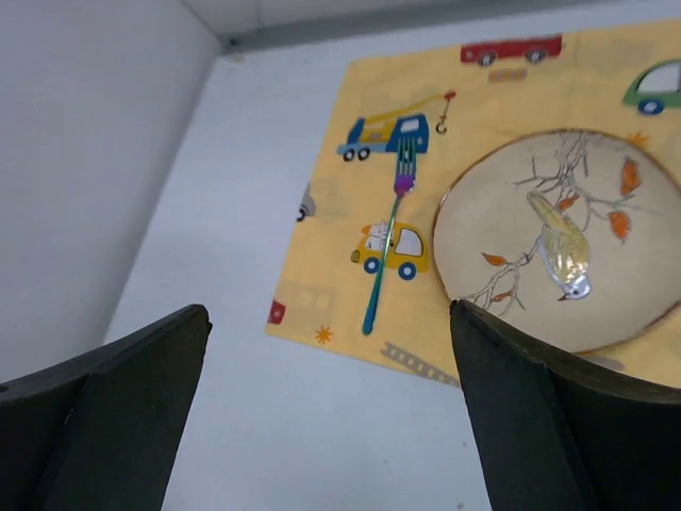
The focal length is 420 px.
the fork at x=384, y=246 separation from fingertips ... 0.295 m.
